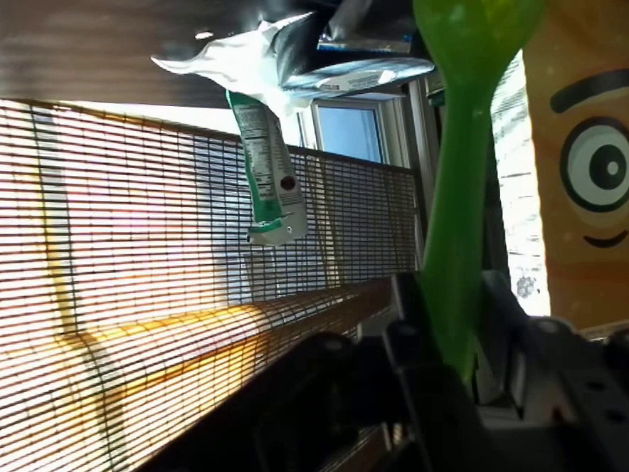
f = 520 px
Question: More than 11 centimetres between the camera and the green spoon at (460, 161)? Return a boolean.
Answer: true

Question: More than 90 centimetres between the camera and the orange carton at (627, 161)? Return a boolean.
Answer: false

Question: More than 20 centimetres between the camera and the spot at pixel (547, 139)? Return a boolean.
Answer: true

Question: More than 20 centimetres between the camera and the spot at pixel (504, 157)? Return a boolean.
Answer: true

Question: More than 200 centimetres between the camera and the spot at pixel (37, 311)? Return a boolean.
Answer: false

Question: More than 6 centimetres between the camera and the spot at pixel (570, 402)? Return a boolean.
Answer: true

